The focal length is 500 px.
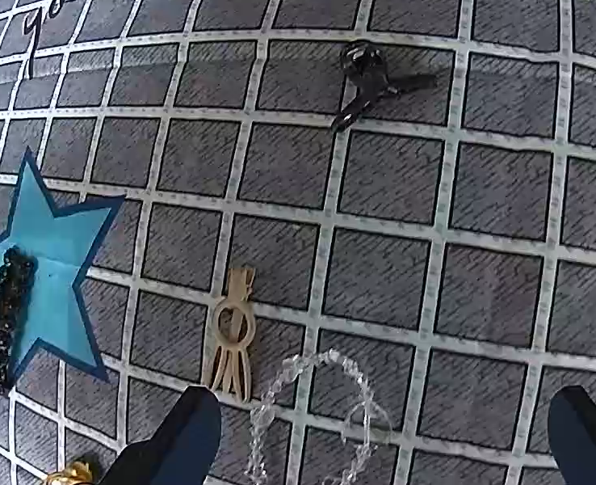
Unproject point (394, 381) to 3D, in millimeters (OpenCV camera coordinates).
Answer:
(35, 52, 179)

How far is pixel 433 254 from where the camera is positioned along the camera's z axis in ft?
0.590

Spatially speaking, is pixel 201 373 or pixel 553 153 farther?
pixel 201 373

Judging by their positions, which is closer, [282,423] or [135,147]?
[282,423]

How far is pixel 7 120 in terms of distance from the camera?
0.880 feet

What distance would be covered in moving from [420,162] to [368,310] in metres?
0.060

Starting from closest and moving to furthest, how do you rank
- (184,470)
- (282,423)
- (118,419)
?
(184,470), (282,423), (118,419)

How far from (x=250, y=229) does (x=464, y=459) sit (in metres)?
0.124

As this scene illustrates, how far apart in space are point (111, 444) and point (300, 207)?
0.146 meters

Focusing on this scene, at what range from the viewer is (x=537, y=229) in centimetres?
16.7

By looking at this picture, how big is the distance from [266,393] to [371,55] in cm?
14.4

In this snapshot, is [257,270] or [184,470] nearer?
[184,470]

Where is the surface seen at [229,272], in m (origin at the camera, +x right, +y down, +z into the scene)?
(-0.028, 0.012, 0.205)

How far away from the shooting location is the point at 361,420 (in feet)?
0.597

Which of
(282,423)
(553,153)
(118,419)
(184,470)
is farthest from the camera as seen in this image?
(118,419)

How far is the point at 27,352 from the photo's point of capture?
24.1 centimetres

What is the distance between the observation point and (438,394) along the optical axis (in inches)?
6.82

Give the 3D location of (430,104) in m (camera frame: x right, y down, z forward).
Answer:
(0.051, -0.055, 0.187)

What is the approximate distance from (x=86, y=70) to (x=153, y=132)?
0.071m

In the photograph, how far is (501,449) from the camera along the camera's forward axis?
0.533 ft

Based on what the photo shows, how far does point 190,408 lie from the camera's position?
0.104 metres

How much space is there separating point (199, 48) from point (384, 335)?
0.157 metres

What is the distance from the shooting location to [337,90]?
0.200m
